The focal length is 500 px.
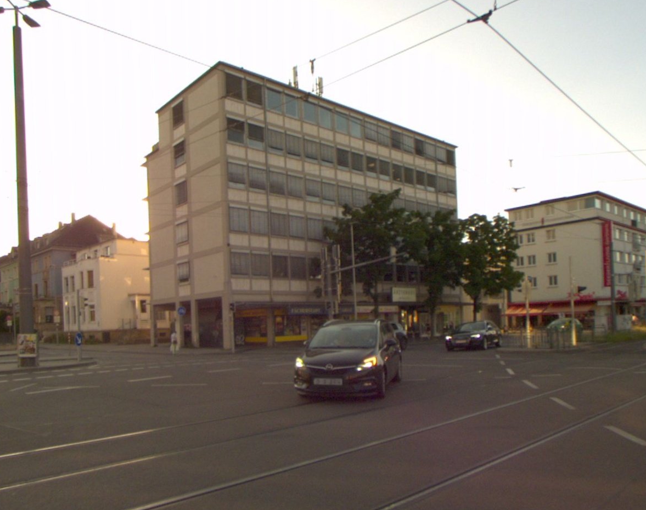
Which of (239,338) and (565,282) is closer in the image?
(239,338)

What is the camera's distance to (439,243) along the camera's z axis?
41556mm

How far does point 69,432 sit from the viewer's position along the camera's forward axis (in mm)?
7526

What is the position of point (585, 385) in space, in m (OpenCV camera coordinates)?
(6.03, 3.07, 11.96)

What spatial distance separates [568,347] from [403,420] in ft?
62.9

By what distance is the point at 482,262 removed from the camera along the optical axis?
42404mm

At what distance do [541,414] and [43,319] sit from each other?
6779cm

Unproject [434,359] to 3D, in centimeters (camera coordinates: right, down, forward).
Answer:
(441, 425, 2027)

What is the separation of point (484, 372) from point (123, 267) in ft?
152

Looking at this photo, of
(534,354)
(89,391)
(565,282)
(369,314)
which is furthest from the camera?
(565,282)

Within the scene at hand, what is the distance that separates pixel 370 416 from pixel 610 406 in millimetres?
4301

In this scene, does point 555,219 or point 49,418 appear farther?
point 555,219

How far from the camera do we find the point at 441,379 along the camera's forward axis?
44.5ft

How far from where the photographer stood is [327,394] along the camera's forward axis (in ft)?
32.8

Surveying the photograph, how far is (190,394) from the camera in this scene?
1154 centimetres

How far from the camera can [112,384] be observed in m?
13.6

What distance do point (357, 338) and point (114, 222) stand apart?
6933cm

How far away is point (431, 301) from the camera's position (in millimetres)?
41471

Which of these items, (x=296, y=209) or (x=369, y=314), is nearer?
(x=296, y=209)

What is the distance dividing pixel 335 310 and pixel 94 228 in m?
52.1

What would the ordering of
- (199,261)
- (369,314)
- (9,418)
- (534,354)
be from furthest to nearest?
(369,314) → (199,261) → (534,354) → (9,418)

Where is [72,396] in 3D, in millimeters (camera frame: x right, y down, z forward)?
(-6135, 3422, 11319)

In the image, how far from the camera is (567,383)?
1232cm
